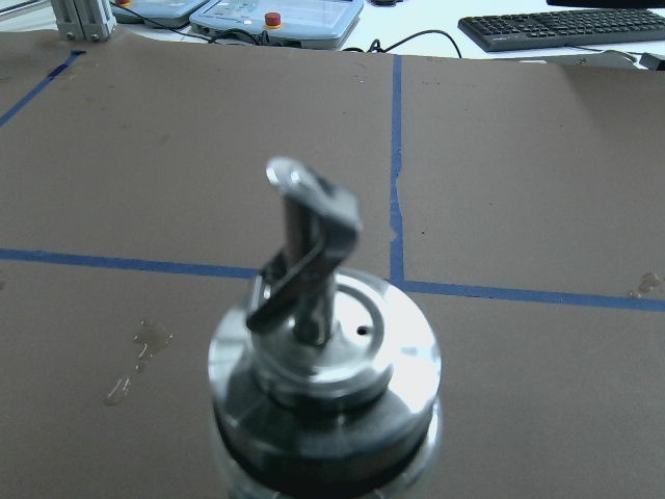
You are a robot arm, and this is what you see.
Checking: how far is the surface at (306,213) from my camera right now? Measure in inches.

3.1

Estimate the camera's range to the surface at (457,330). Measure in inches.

12.4

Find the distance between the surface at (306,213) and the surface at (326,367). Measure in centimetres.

3.5

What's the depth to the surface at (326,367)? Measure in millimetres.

97

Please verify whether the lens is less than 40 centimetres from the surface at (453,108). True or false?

False

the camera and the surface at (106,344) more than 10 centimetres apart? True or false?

True

